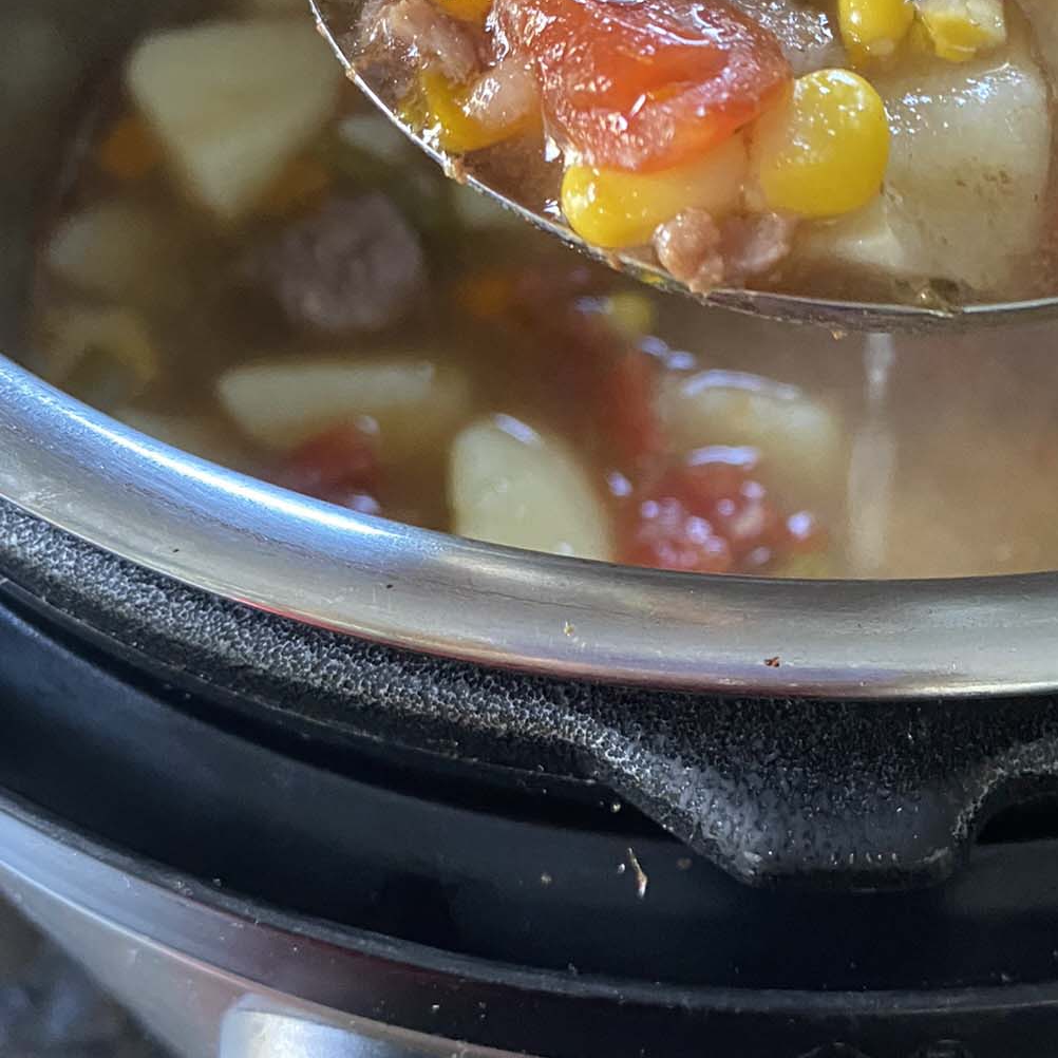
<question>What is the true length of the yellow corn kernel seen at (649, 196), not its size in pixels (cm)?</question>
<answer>1.3cm</answer>
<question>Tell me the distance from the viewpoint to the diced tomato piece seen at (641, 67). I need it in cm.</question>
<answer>17.4cm</answer>
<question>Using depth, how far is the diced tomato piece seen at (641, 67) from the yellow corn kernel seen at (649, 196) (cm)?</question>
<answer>0.9cm</answer>
